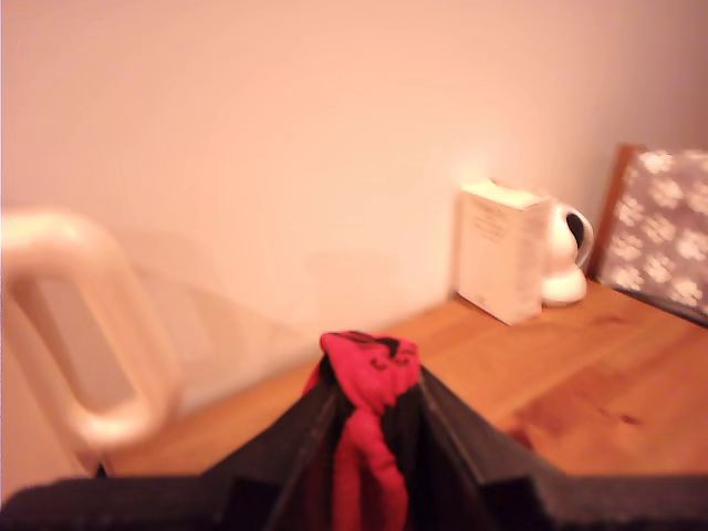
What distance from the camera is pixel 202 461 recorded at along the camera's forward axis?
17.27 inches

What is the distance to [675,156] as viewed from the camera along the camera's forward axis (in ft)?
1.948

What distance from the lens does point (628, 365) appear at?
522mm

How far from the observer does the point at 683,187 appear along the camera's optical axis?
59.1cm

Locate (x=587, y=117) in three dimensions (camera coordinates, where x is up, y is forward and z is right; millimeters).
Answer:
(200, 661, 303)

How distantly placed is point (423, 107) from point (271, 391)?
32.9cm

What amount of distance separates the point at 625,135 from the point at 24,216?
0.746 m

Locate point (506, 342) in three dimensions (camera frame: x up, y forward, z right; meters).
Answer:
(-0.082, 0.567, 0.168)

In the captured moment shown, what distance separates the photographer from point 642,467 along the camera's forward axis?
0.410 meters

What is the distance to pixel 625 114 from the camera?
706 mm

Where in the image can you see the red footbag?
[370, 426]

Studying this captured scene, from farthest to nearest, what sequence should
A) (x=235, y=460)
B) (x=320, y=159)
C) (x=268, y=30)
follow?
(x=320, y=159) → (x=268, y=30) → (x=235, y=460)

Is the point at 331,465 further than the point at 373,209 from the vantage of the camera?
No

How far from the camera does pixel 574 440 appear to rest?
1.438 ft

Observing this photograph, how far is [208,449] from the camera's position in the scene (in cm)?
45.0

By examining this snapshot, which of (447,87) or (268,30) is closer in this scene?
(268,30)

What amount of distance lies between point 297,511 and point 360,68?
17.03 inches

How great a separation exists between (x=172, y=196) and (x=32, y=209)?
95 mm
